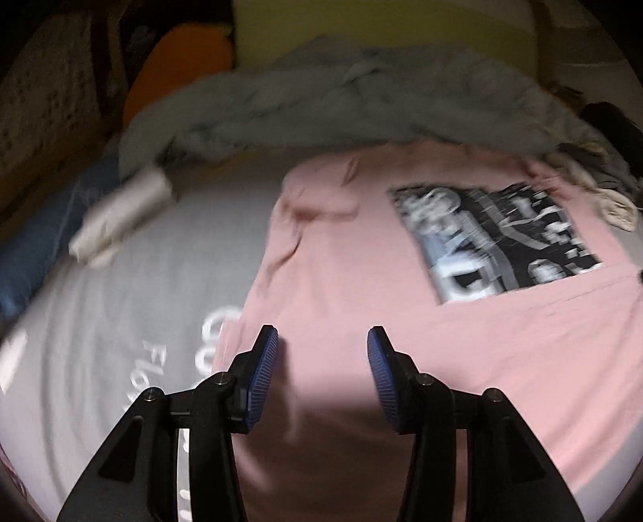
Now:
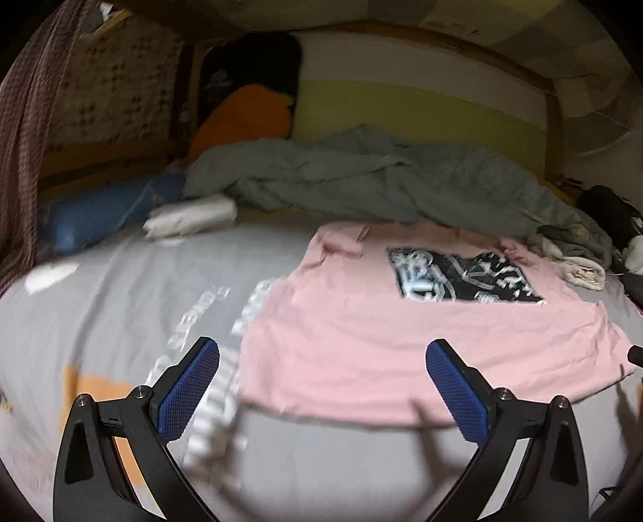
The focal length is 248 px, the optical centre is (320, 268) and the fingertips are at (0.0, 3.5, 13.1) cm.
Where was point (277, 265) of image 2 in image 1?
[231, 267]
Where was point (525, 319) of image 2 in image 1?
[595, 309]
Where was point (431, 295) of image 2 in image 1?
[478, 284]
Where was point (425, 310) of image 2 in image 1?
[482, 329]
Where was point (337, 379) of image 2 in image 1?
out of view
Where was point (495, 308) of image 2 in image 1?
[564, 297]
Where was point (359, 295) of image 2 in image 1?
[370, 315]
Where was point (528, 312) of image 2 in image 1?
[596, 293]
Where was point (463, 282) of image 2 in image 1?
[507, 240]
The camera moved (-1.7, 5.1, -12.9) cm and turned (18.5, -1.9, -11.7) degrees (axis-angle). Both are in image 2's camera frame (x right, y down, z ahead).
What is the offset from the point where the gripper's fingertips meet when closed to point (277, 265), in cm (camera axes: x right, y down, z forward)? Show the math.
Match in image 1: (231, 267)
Lens distortion: small
With the camera's turn undone = (231, 267) rotated by (-18.5, 1.9, 11.7) degrees = (231, 330)
Parallax in y = 330 - 265 = 65 px
Pixels from centre = 330 - 268 = 62 px
Depth = (focal length * move down - pixels from centre * move ahead) / parallax = (248 * 5.1 - 62 * (-12.9)) / 65 = (1264.8 - (-799.8)) / 65 = 2064.6 / 65 = 31.8 cm
Right of the camera = (x - centre x) * depth / focal length = (277 - 320) * 31.8 / 248 = -5.5 cm
Down from the camera = (y - centre y) * depth / focal length = (265 - 268) * 31.8 / 248 = -0.4 cm
From the fingertips = (right, down, depth) - fingertips = (-5.5, -0.4, 31.8) - (0.0, 3.5, 13.1) = (-5.5, -3.9, 18.7) cm
If I closed now, would that point be between the fingertips? no
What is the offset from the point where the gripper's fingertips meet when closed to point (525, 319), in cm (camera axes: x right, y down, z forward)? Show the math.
Match in image 1: (595, 309)
Lens distortion: too large to triangulate
Depth ≈ 20.4 cm
Right of the camera ≈ 23.2 cm
Down from the camera ≈ 5.7 cm
From the fingertips = (right, down, depth) - fingertips = (23.2, 5.7, 20.4) - (0.0, 3.5, 13.1) = (23.2, 2.2, 7.3) cm
If I closed now, would that point be between the fingertips? no
